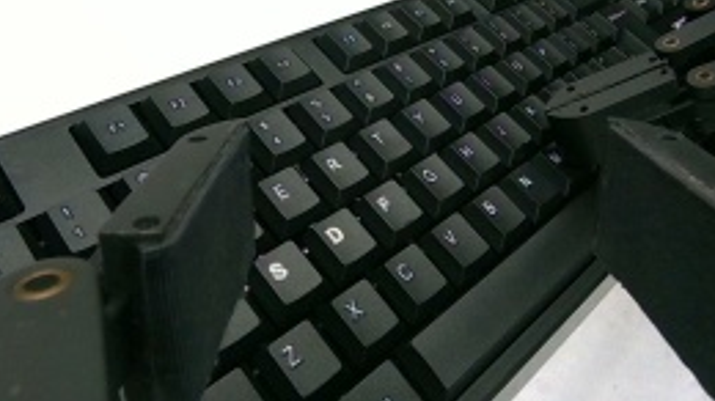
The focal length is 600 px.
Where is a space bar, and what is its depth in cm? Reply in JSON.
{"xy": [463, 341], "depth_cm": 15.2}
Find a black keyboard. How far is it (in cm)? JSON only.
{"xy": [424, 267], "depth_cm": 16.2}
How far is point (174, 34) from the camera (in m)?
0.224
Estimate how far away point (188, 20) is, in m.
0.232
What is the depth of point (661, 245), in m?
0.084
